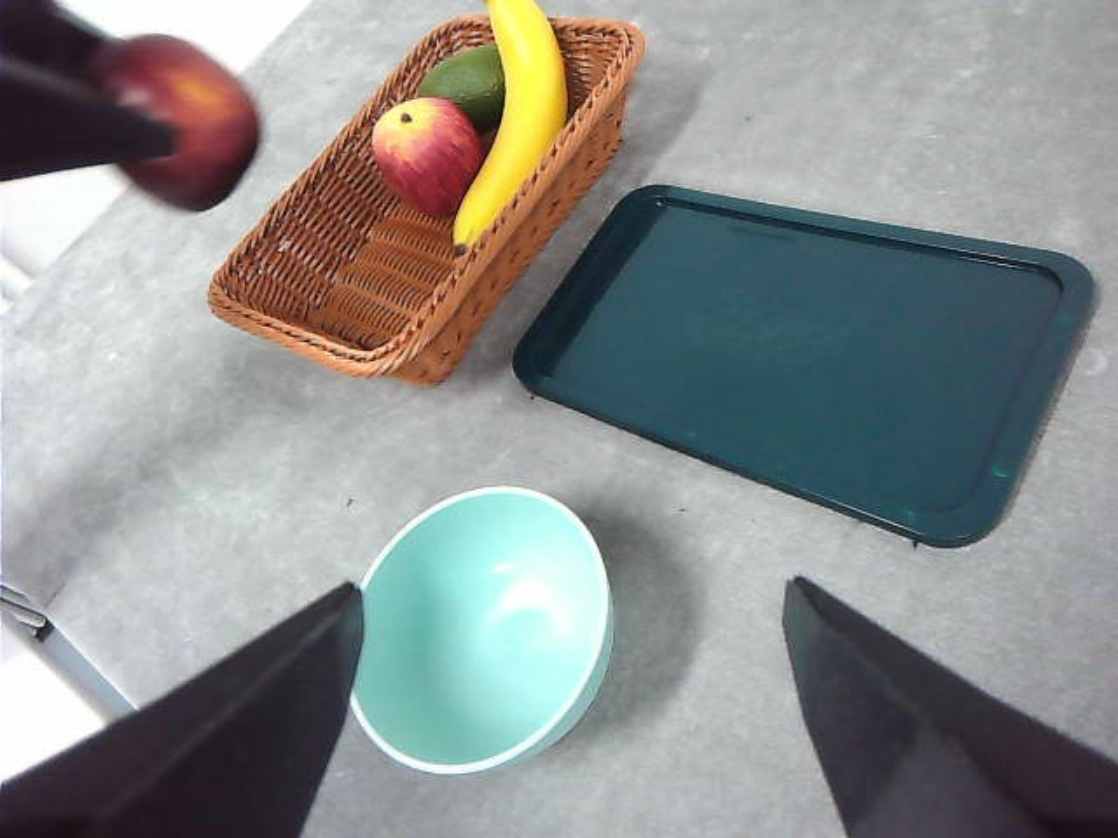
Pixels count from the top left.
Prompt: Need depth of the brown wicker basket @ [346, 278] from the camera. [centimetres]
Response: 56 cm

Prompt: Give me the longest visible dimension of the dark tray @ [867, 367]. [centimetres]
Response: 27 cm

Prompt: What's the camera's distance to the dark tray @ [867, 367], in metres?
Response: 0.39 m

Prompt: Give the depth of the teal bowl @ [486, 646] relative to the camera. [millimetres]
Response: 379 mm

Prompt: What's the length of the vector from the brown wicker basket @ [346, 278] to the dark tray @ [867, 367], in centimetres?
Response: 36 cm

